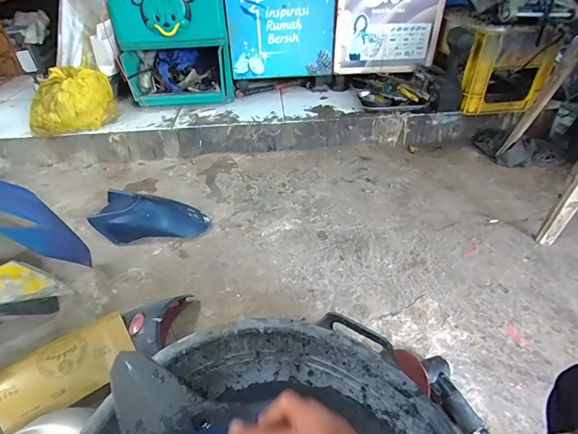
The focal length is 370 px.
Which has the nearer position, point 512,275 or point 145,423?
point 145,423

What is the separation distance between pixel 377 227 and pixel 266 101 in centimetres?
73.6

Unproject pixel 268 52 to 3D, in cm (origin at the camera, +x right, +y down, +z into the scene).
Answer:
(-7.9, -61.8, 137.1)

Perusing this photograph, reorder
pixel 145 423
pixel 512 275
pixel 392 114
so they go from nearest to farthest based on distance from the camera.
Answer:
pixel 145 423 → pixel 512 275 → pixel 392 114

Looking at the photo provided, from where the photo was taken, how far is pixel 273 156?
1.321m

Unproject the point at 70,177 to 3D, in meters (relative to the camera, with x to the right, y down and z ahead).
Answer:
(-0.754, -0.136, 1.240)

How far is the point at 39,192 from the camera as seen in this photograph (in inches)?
46.03

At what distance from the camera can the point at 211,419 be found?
0.472 metres

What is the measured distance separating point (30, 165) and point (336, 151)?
3.606 ft

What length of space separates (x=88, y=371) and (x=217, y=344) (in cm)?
30.4

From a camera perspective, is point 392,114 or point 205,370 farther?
point 392,114

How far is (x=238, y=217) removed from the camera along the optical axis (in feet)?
3.504

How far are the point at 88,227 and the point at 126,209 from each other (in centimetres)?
12.6

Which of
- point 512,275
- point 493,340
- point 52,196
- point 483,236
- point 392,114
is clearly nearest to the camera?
point 493,340

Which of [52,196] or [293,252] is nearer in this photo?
[293,252]

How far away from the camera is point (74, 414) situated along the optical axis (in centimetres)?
59.6

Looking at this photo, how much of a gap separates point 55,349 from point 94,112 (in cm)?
87.3

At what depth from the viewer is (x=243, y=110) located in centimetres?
138.2

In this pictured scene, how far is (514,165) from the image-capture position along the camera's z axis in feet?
4.205

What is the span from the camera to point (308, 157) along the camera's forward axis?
4.247 ft

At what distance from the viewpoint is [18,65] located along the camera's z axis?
6.084 ft

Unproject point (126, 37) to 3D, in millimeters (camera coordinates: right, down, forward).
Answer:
(-580, -640, 1289)

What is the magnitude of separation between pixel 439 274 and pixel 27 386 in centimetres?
86.7
